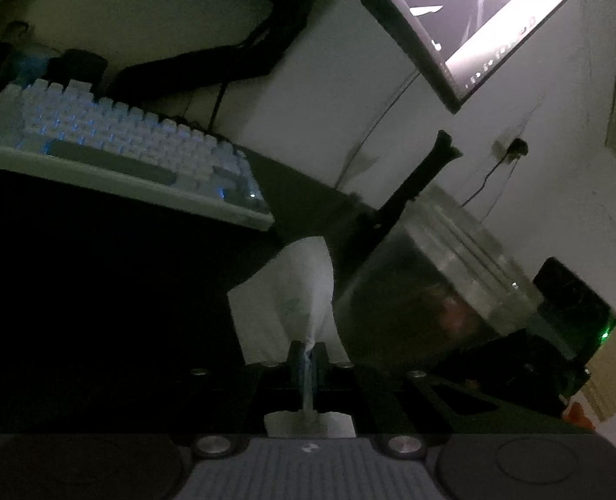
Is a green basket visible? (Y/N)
N
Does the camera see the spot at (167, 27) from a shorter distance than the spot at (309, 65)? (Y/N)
Y
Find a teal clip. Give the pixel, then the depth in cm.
I don't see the teal clip anywhere in the frame.
